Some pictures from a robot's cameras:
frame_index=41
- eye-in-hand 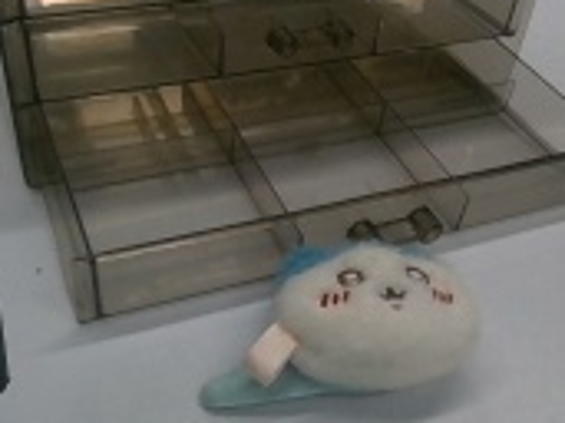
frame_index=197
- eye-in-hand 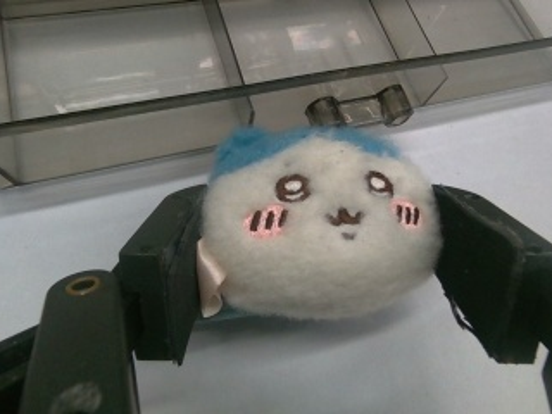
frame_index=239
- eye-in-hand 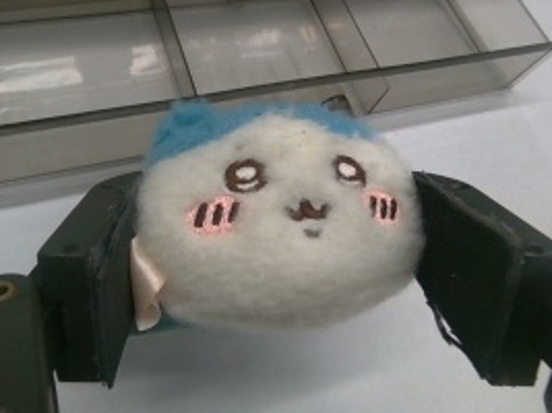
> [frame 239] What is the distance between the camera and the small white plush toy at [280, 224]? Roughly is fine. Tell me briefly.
Roughly 73 millimetres from the viewpoint.
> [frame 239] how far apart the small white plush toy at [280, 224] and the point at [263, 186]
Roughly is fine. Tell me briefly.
7 millimetres or so.
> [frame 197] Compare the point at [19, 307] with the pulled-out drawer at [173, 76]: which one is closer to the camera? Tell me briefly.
Looks like the point at [19, 307].
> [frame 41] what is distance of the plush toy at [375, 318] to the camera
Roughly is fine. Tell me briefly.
It's roughly 208 millimetres from the lens.
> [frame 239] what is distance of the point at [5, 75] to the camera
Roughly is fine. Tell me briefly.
Its depth is about 150 millimetres.
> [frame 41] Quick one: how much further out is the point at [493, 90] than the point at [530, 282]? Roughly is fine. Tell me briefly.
The point at [493, 90] is farther by 85 millimetres.
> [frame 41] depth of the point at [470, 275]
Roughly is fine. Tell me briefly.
272 millimetres.
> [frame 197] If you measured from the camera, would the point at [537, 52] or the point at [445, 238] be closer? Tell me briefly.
The closer one is the point at [445, 238].
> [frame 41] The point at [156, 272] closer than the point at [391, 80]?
Yes.
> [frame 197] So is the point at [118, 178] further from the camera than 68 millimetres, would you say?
Yes.
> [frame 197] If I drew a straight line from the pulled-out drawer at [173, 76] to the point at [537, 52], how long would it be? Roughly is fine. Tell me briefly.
I get 131 millimetres.
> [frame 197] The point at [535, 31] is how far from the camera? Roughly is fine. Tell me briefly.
169 millimetres.
